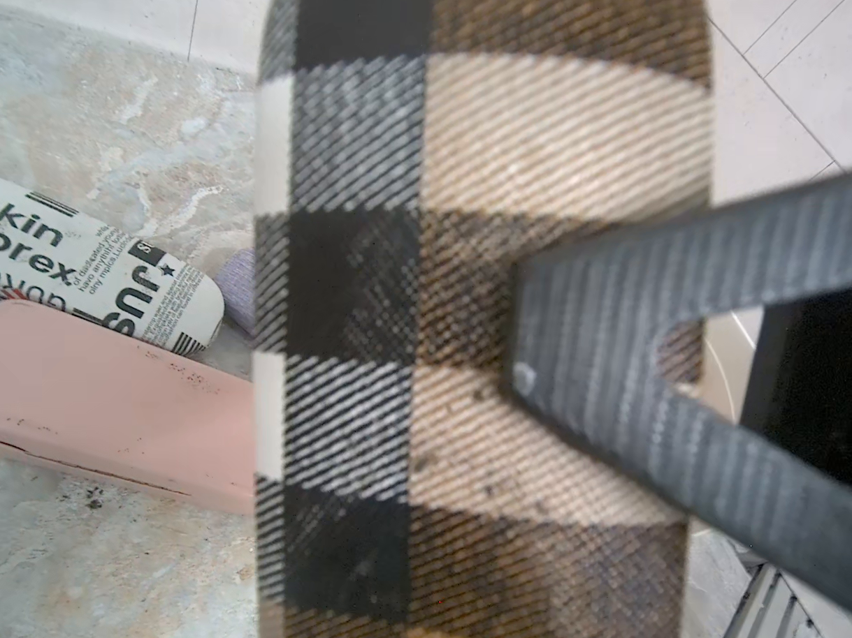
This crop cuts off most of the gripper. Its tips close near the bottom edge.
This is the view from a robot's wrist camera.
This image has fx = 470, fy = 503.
Quick one: lateral offset from the jaws to the pink case at pixel x=100, y=411 (centimeters)? Tell me briefly.
17.8cm to the left, approximately.
What translation, sideways and vertical only, points the jaws at the newsprint case at pixel x=49, y=258 (centimeters)? Tell me briefly.
Roughly 21.9cm to the left and 2.4cm up.
If the gripper moves 9cm in the direction it points, is it still short of the newsprint case at pixel x=49, y=258, or not? Write 1 for yes and 0 for no.
1
